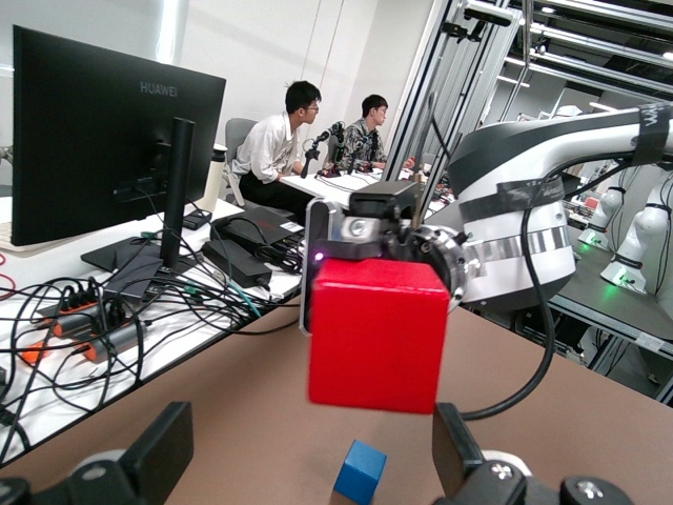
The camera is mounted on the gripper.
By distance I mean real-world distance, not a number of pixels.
dist point (x=150, y=281) to point (x=608, y=270): 95.3 inches
camera depth of point (x=258, y=150): 105.9 inches
estimated depth of point (x=434, y=425): 5.8 inches
point (x=134, y=459) camera depth: 4.5 inches
